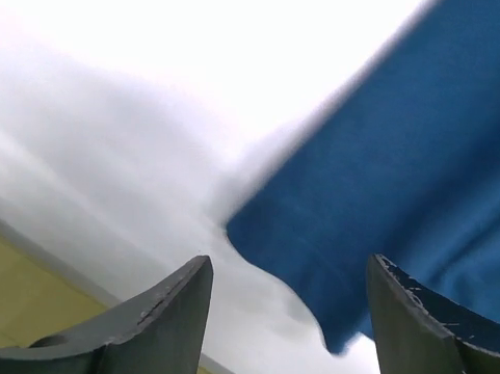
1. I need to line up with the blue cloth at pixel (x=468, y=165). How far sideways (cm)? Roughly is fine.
Right: 8cm
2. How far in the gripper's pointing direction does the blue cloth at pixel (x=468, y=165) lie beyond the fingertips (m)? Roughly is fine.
Approximately 0.05m
